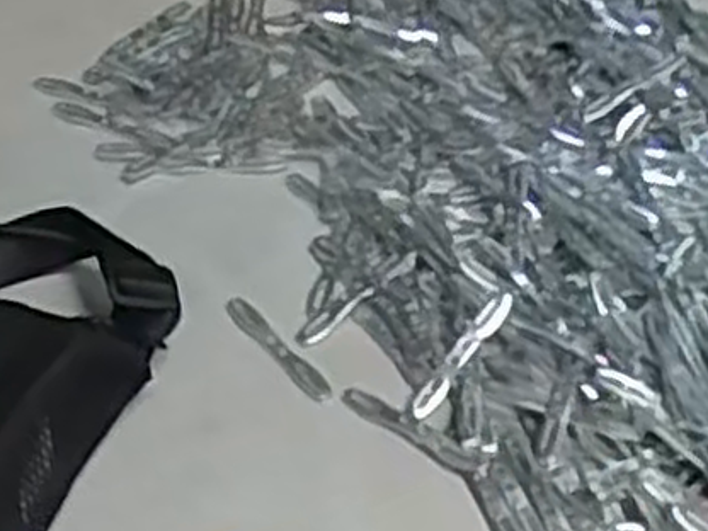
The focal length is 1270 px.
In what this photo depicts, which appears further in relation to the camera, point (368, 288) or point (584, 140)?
point (584, 140)

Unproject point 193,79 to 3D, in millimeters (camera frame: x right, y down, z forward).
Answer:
(-87, -100, 691)

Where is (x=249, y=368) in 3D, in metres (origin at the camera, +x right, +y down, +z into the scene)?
(-0.046, 0.045, 0.552)

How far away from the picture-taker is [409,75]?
71.5 cm

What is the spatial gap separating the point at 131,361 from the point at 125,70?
0.758ft

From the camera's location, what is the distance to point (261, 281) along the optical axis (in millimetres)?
597

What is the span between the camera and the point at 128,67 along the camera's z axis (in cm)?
69.4

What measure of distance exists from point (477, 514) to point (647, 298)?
13.5 centimetres

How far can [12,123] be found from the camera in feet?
2.23

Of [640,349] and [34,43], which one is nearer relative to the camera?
[640,349]

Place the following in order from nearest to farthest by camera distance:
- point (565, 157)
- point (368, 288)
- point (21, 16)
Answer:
point (368, 288) < point (565, 157) < point (21, 16)

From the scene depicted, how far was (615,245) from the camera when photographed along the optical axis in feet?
1.98

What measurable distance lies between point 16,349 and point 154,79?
0.25m

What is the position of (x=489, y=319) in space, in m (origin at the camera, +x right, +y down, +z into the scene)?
(0.059, 0.024, 0.565)

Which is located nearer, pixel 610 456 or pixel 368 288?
pixel 610 456

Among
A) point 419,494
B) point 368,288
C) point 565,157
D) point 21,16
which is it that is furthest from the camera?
point 21,16

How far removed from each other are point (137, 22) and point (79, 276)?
21.5cm

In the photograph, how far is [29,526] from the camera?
463mm

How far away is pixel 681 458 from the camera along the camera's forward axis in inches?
20.60

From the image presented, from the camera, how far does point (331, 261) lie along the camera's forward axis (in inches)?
23.98

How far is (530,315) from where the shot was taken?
0.57 metres

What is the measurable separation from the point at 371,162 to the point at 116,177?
0.429ft

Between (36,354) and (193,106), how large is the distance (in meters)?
0.24
